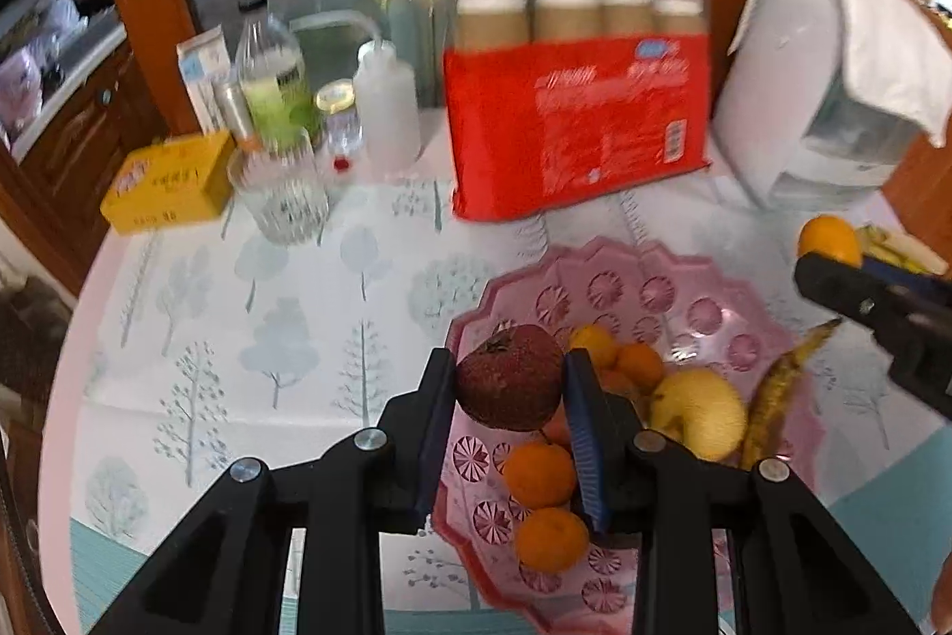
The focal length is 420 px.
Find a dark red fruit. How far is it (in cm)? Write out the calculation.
Location: (510, 379)
Opposite edges: (457, 376), (561, 378)
Span in pixels = √((561 − 457)² + (378 − 376)²) = 104 px
True span ≈ 2.8 cm
Distance from the camera = focal length × true span ÷ span in pixels = 420 × 2.8 ÷ 104 = 11.3 cm
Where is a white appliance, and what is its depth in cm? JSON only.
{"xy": [802, 145], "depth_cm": 33.0}
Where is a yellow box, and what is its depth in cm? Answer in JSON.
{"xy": [177, 183], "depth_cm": 35.1}
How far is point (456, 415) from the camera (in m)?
0.240
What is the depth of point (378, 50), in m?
0.343
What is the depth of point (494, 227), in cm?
39.4
